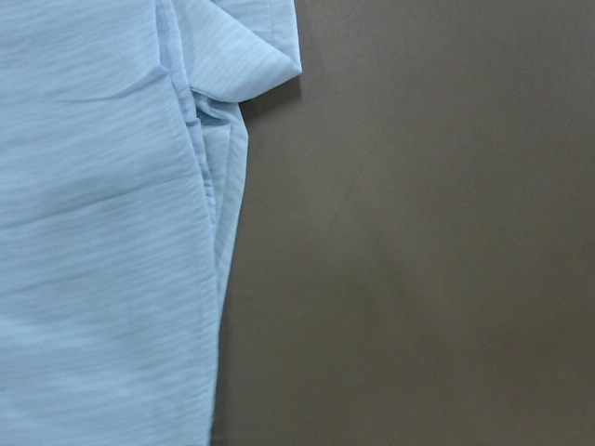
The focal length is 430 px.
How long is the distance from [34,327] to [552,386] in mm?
245

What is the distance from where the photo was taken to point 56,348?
0.674ft

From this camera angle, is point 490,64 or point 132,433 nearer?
point 132,433

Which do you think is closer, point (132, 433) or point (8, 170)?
point (132, 433)

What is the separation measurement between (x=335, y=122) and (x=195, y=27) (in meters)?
0.092

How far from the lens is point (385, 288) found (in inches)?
8.15

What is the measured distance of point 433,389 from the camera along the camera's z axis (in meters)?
0.198

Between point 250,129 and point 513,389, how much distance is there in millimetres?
178

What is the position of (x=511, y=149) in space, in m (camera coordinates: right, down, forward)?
(0.107, -0.036, 0.215)

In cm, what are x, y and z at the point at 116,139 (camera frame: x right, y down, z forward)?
(-9.5, -4.3, 22.3)

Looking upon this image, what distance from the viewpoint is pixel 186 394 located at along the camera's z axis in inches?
7.88

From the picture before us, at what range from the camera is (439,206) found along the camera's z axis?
21.2cm

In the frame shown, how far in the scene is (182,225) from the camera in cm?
21.4

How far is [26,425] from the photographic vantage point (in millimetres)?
199

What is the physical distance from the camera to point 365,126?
0.727 ft

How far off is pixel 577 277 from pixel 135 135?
22.9 cm

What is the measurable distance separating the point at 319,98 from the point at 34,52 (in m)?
0.157

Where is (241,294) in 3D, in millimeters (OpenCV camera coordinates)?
(-28, 35, 210)

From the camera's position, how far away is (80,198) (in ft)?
0.718

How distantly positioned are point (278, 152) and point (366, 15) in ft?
0.295
